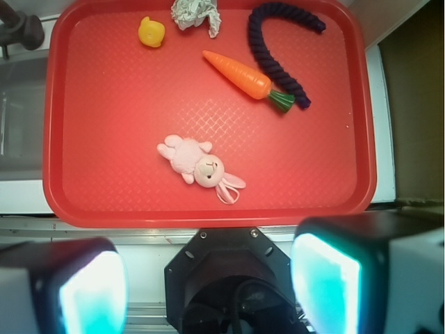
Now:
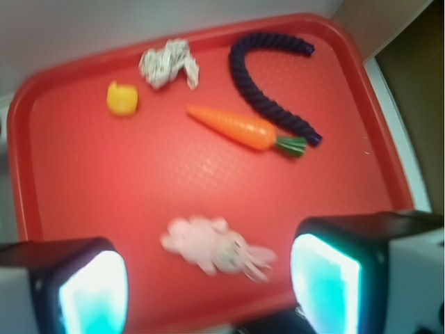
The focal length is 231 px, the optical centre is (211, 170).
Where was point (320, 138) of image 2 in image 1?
[310, 102]
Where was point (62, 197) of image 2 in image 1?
[85, 101]
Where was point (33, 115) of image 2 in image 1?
[76, 31]
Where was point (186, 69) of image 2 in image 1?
[210, 18]
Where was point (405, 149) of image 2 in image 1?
[385, 133]
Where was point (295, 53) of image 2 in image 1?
[308, 28]
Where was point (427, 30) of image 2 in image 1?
[424, 29]
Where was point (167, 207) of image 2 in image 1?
[168, 127]
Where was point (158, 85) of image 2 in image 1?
[184, 26]
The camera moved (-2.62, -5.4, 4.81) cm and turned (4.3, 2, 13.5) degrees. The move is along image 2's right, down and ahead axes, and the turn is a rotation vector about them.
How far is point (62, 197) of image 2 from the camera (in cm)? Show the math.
Same point in image 1: (85, 101)
Lens distortion: too large to triangulate
Depth by eye: about 23.5 cm
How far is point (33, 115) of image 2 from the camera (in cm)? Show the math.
Same point in image 1: (76, 31)
Lens distortion: too large to triangulate
Depth by eye: about 25.0 cm
